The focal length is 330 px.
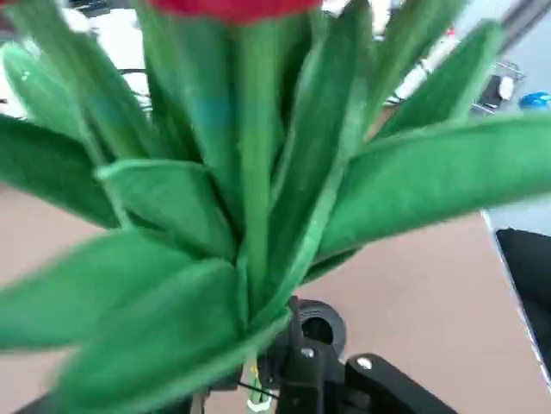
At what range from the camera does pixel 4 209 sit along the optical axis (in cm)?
63.8

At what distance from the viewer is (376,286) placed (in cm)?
67.3

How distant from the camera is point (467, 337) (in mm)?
663

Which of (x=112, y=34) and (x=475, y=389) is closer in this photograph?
(x=475, y=389)

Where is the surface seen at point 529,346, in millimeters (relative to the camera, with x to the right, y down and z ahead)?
(508, 274, 668)

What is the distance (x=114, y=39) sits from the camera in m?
0.739

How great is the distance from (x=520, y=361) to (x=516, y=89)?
1.338 meters

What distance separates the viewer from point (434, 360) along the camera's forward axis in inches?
25.44

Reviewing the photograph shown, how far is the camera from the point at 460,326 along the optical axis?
26.27 inches

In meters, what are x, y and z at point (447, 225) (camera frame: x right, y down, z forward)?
(0.368, 0.033, 0.722)

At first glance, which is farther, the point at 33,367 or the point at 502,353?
the point at 502,353

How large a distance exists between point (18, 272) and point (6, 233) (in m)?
0.082

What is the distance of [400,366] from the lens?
25.14 inches

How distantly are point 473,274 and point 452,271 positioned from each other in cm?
4.8

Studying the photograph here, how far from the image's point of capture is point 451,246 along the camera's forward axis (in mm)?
709

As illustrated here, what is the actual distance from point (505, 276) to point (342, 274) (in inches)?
13.97
